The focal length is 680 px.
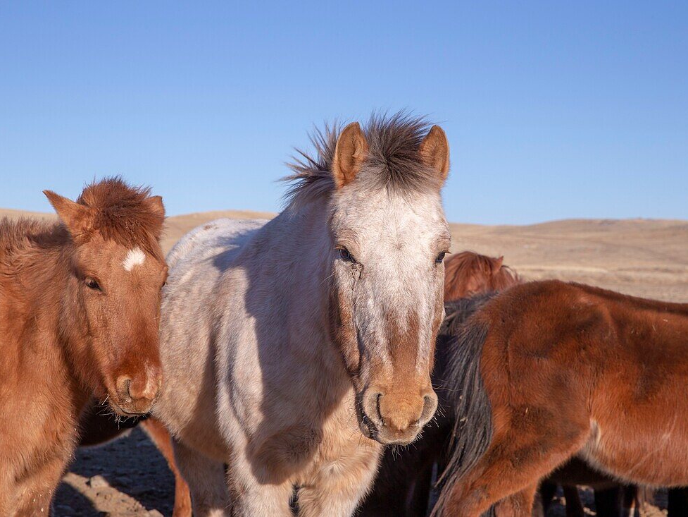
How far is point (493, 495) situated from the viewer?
3963mm

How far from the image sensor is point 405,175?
3.04 m

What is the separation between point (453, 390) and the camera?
14.5 feet

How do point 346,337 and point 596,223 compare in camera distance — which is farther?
point 596,223

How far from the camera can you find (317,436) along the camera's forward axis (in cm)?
343

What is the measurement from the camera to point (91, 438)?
508 centimetres

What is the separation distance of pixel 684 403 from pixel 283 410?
250 centimetres

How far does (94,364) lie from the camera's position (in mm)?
3638

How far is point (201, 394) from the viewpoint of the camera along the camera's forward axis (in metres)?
4.09

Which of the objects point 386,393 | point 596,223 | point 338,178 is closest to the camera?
point 386,393

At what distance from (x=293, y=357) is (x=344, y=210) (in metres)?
0.90

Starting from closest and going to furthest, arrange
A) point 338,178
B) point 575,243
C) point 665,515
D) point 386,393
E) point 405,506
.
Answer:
point 386,393 < point 338,178 < point 405,506 < point 665,515 < point 575,243

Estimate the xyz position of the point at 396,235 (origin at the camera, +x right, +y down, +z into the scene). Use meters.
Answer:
(0.22, -0.10, 2.89)

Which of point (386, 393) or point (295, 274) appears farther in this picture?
point (295, 274)

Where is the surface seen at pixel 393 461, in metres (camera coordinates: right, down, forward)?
(0.33, 1.36, 4.52)

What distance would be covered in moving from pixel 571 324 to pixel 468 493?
123cm

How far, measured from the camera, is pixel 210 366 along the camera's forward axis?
406 cm

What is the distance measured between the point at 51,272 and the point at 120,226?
0.65 meters

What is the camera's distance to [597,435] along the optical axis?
407cm

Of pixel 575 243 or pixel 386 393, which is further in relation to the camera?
pixel 575 243

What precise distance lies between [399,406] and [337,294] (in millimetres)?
620

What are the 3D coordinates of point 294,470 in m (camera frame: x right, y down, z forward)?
(-0.26, 1.09, 3.49)

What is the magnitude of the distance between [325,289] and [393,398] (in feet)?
2.62
